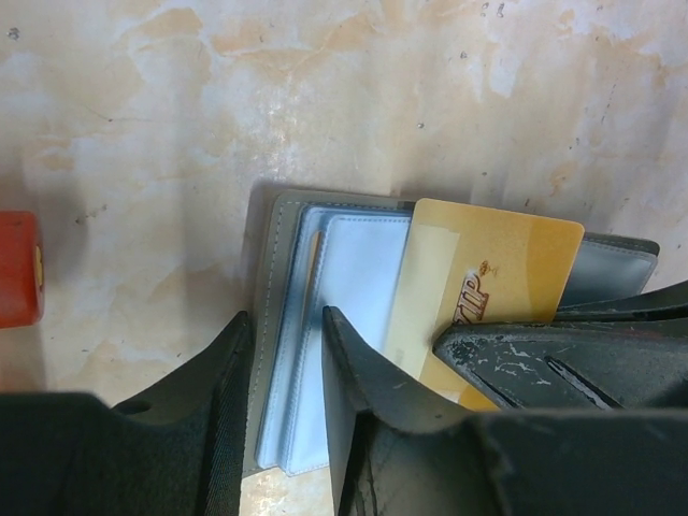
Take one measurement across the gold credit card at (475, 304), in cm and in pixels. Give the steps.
Real span ≈ 5.1 cm
Edges: (398, 286), (547, 321)
Apparent span = sqrt((547 - 398)^2 + (321 - 286)^2) = 153 px
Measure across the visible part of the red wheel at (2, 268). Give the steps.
Real span ≈ 2.5 cm
Edges: (2, 212), (2, 327)
Apparent span = 327 - 212 = 115 px
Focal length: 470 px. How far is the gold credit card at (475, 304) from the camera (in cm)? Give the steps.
Depth = focal length * real span / apparent span = 470 * 5.1 / 153 = 15.7 cm
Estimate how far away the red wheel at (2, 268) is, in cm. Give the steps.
Depth = focal length * real span / apparent span = 470 * 2.5 / 115 = 10.2 cm
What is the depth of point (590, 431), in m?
0.032
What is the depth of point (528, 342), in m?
0.153
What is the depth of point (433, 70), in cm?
14.9
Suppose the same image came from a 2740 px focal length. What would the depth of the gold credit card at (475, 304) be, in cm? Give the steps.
Depth = focal length * real span / apparent span = 2740 * 5.1 / 153 = 91.3 cm
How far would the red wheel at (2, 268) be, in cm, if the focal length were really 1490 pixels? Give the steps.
Depth = focal length * real span / apparent span = 1490 * 2.5 / 115 = 32.4 cm
